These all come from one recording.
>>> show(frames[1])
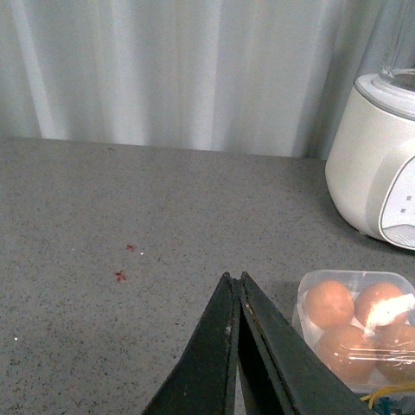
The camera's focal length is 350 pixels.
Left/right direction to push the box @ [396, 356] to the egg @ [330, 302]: left.
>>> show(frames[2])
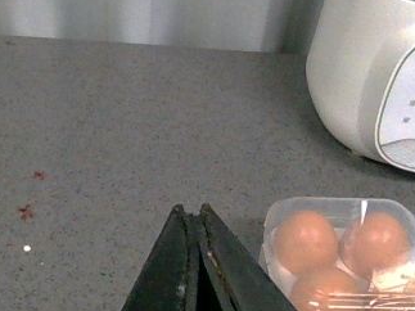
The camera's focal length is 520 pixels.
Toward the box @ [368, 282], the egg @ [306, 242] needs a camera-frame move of 3.0 cm to the right, 1.9 cm down and 2.1 cm back.
